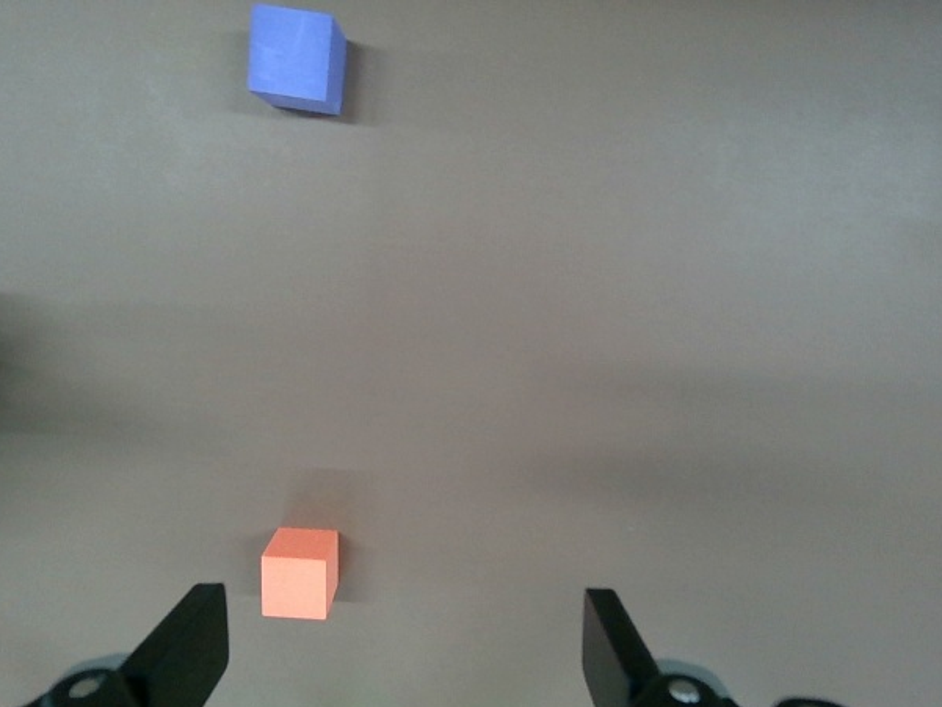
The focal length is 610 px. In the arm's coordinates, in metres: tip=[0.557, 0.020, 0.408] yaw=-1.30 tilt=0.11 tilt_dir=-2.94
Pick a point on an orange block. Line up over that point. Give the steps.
Orange block: at (301, 555)
Going straight down, the gripper lands at: (437, 346)
Error right in the image ≈ -0.128 m
Error up in the image ≈ -0.189 m
Image right, in the arm's axes = (cos(yaw), sin(yaw)) = (cos(-1.30), sin(-1.30)) = (0.267, -0.964)
Image up, in the arm's axes = (-sin(yaw), cos(yaw)) = (0.964, 0.267)
Move = error right · image right + error up · image up = -0.128 · (0.267, -0.964) + (-0.189) · (0.964, 0.267) = (-0.216, 0.073) m
Goal = tip + move = (0.557, 0.020) + (-0.216, 0.073) = (0.341, 0.093) m
Length of the move = √((-0.216)² + 0.073²) = 0.228 m
Lined up before the move (within 0.02 m)? 0.228 ≥ 0.02, so no
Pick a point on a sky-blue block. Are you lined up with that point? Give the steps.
Sky-blue block: at (295, 46)
Going straight down, the gripper lands at: (437, 346)
Error right in the image ≈ -0.099 m
Error up in the image ≈ 0.235 m
Image right, in the arm's axes = (cos(yaw), sin(yaw)) = (cos(-1.30), sin(-1.30)) = (0.267, -0.964)
Image up, in the arm's axes = (-sin(yaw), cos(yaw)) = (0.964, 0.267)
Move = error right · image right + error up · image up = -0.099 · (0.267, -0.964) + 0.235 · (0.964, 0.267) = (0.200, 0.158) m
Goal = tip + move = (0.557, 0.020) + (0.200, 0.158) = (0.757, 0.178) m
Length of the move = √(0.200² + 0.158²) = 0.255 m
Lined up (within 0.02 m)? 0.255 ≥ 0.02, so no
